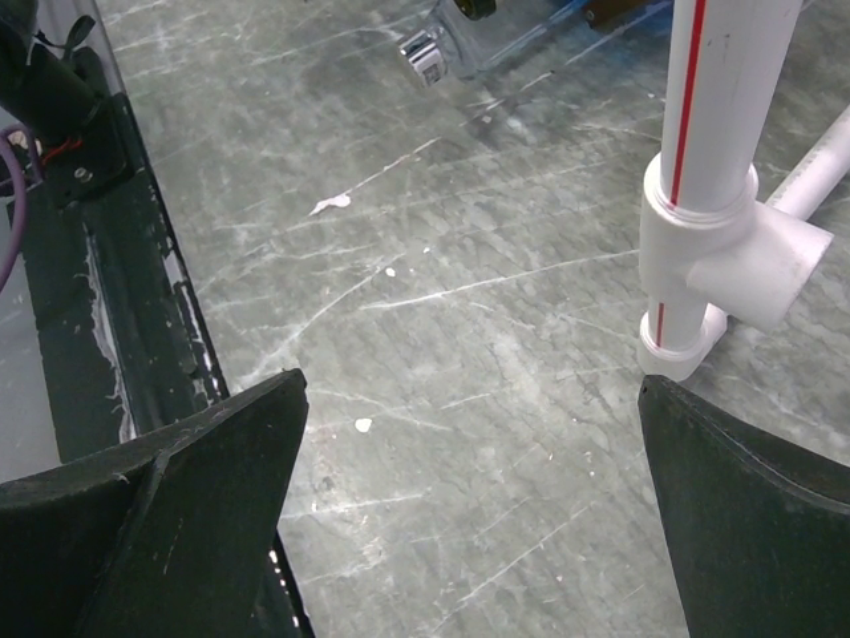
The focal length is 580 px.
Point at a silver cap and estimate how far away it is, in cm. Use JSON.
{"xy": [420, 53], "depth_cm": 36.9}
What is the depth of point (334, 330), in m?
0.388
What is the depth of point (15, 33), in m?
0.427
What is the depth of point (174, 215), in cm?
46.3
